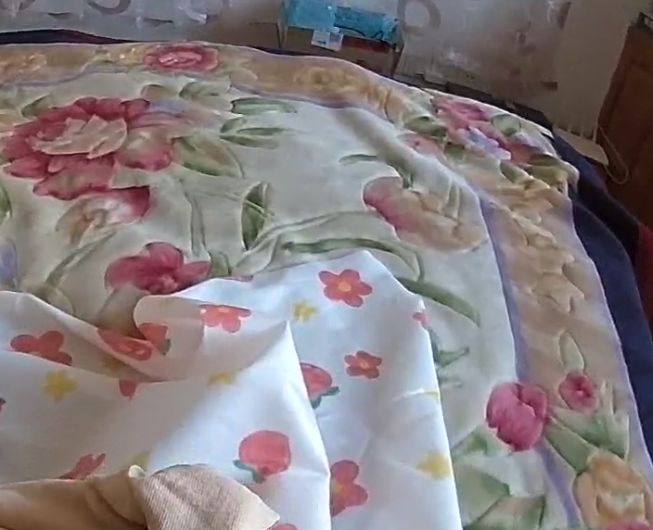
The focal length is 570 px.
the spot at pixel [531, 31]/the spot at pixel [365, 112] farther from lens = spot at pixel [531, 31]
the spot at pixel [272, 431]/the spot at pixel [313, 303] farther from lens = spot at pixel [313, 303]
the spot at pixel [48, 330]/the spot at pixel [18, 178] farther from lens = spot at pixel [18, 178]
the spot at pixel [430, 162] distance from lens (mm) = 887
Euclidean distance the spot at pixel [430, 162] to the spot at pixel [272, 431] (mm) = 617
